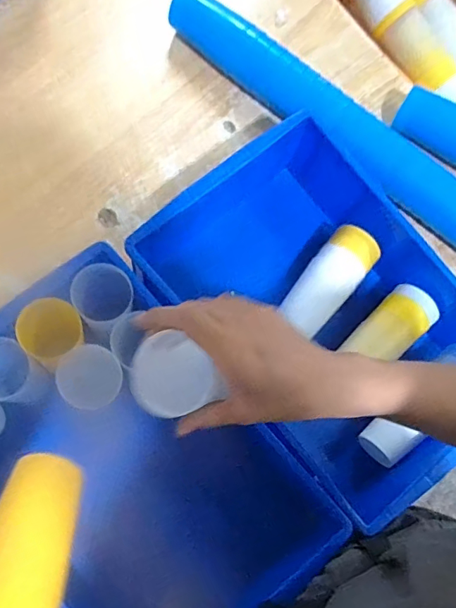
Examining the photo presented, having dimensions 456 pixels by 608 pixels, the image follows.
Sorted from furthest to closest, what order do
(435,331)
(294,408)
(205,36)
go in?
(205,36) > (435,331) > (294,408)

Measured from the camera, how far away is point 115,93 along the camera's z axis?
684 mm

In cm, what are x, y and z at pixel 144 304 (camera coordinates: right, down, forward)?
(-8.7, 0.4, 48.8)

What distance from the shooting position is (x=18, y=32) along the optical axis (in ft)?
2.275

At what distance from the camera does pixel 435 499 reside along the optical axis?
4.506 ft

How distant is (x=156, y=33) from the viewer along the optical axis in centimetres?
73.2

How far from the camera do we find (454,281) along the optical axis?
55.9cm

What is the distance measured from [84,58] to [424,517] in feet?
2.388

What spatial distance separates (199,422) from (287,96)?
49.4 cm

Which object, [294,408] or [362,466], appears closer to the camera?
[294,408]

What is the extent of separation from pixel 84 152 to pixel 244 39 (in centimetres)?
25.2

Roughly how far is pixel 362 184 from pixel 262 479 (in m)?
0.363

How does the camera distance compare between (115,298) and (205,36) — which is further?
(205,36)

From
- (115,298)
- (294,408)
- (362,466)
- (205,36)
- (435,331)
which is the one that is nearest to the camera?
(294,408)

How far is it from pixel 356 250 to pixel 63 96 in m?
0.430

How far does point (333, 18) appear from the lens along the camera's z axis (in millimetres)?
779

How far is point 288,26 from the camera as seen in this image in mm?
769

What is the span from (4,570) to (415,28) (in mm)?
881

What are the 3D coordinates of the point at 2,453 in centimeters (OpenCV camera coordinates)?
(-25.2, 16.8, 48.3)

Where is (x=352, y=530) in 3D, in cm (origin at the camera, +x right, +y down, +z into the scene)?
(12.7, 23.1, 44.6)

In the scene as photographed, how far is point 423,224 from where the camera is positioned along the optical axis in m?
0.681

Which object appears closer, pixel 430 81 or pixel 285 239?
pixel 285 239

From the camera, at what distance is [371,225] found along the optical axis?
2.025 ft
